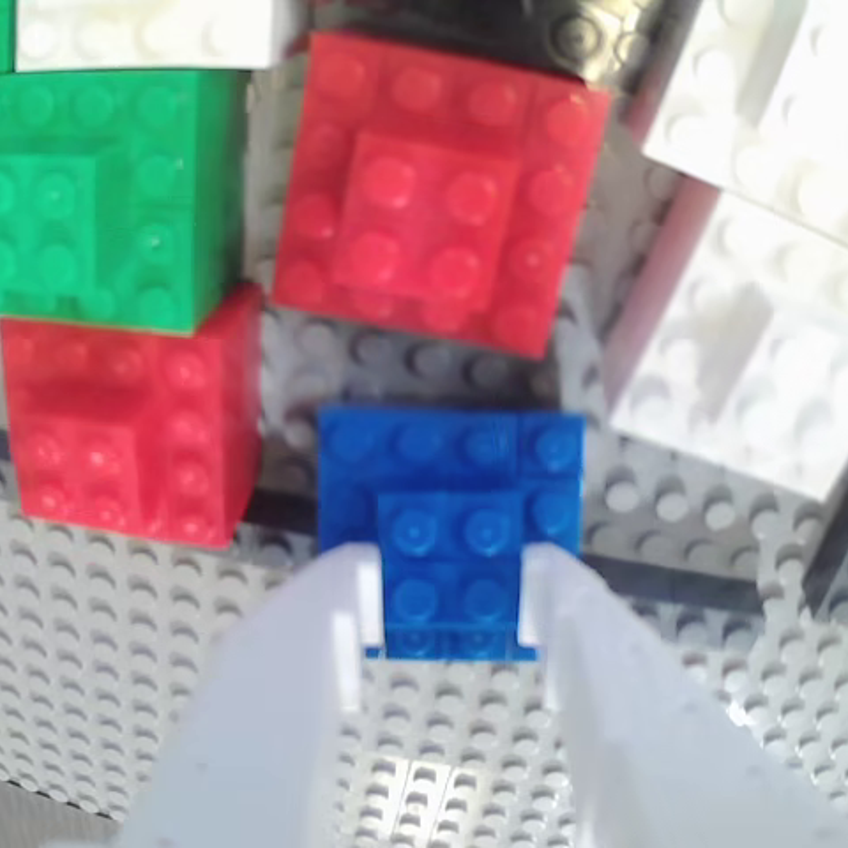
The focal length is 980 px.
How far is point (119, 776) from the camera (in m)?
0.185
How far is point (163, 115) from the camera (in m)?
0.098
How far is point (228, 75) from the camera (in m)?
0.110
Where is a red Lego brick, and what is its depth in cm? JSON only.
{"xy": [442, 168], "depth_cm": 9.3}
